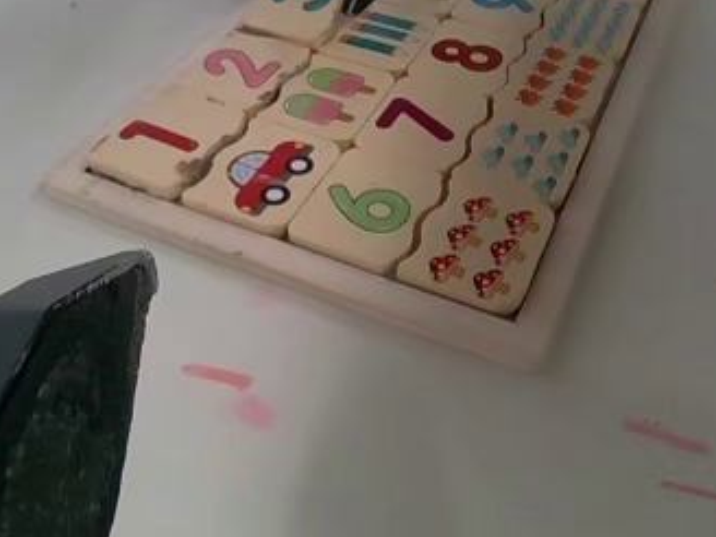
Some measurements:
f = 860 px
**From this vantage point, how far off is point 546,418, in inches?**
6.8 inches

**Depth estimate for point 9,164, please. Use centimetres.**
21.8 centimetres

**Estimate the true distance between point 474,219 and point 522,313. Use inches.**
1.1 inches

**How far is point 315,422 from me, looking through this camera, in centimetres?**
17.0 centimetres

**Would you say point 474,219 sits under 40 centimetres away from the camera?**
yes

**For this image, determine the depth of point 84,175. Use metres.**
0.215 metres

